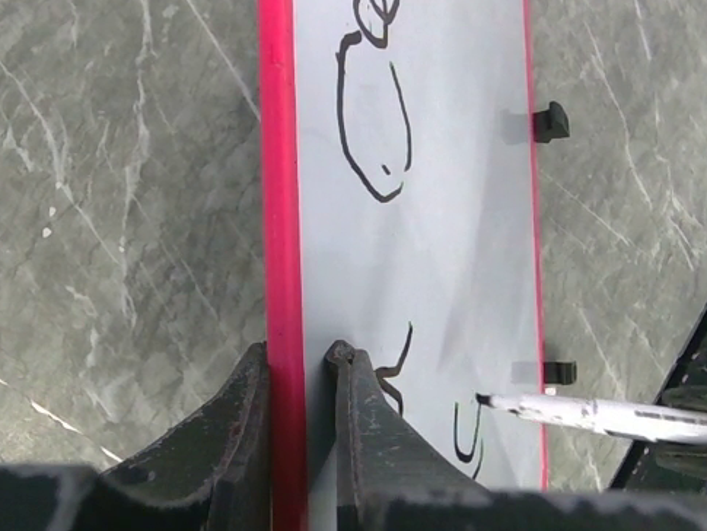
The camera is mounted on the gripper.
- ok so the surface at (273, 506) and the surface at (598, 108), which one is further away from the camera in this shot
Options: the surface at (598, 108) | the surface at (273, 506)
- the surface at (598, 108)
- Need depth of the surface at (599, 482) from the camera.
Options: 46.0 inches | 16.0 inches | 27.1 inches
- 16.0 inches
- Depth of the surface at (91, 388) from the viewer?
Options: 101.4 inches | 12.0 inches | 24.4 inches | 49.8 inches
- 12.0 inches
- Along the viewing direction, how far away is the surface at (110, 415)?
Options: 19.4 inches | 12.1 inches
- 12.1 inches
